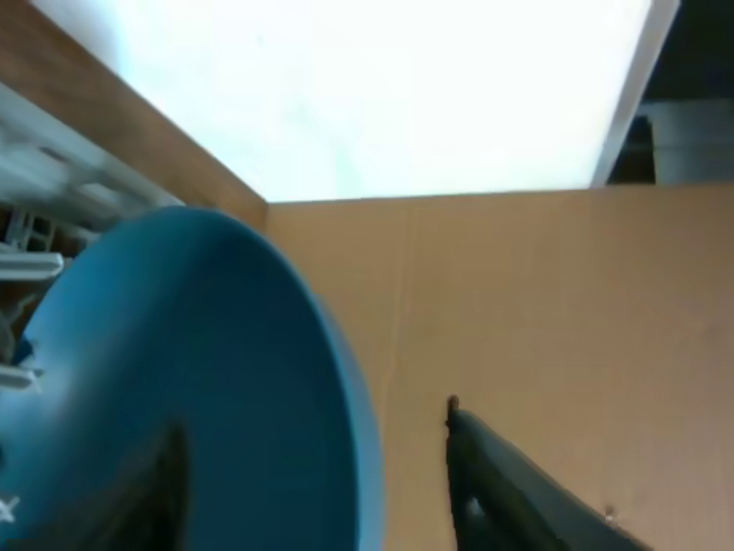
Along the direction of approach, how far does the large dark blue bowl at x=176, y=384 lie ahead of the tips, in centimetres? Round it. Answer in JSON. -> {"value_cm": 11}
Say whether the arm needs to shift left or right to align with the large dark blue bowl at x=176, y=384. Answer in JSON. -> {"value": "left"}
